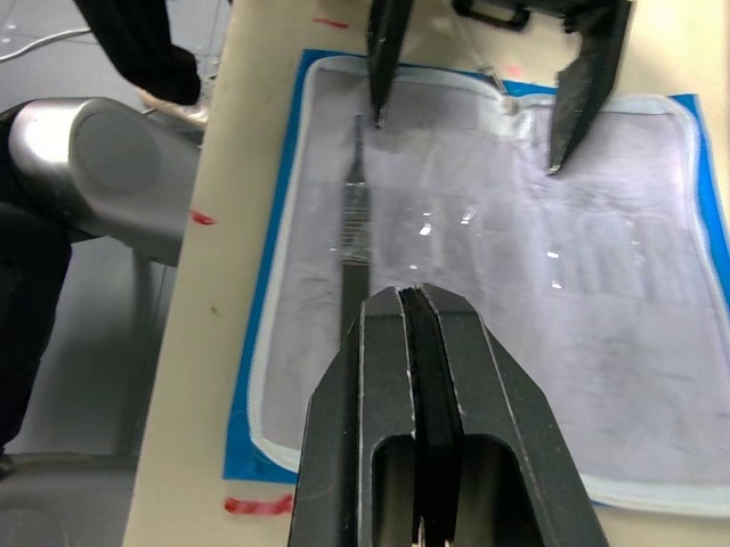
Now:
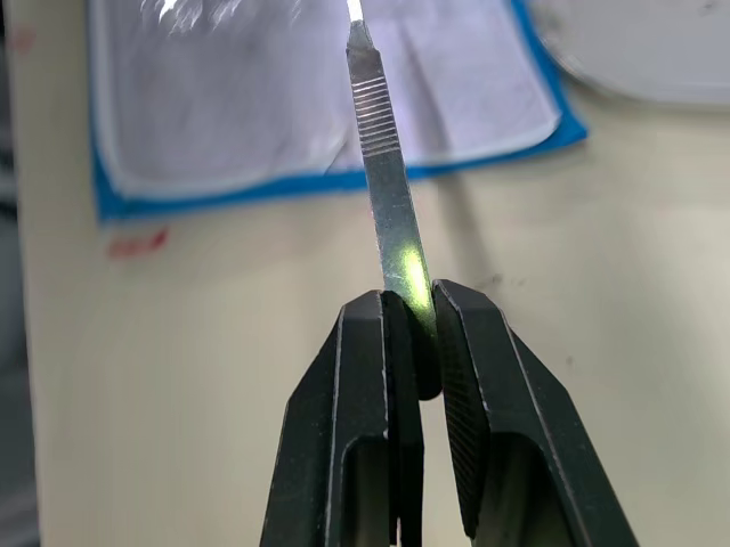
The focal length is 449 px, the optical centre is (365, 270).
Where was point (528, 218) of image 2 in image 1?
out of view
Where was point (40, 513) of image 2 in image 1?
out of view
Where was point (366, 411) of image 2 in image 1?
on the gripper
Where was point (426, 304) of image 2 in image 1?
moved
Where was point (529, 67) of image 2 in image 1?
out of view
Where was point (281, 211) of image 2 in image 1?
hidden
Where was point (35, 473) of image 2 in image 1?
out of view
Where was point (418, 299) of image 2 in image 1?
moved
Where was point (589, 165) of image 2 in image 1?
out of view
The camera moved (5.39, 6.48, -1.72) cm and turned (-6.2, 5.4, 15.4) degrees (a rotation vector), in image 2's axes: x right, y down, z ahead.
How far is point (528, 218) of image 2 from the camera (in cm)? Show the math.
Same point in image 1: out of view, so can't triangulate
Depth ~ 17.6 cm
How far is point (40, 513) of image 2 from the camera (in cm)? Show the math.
Same point in image 1: out of view, so can't triangulate
Depth ~ 13.9 cm
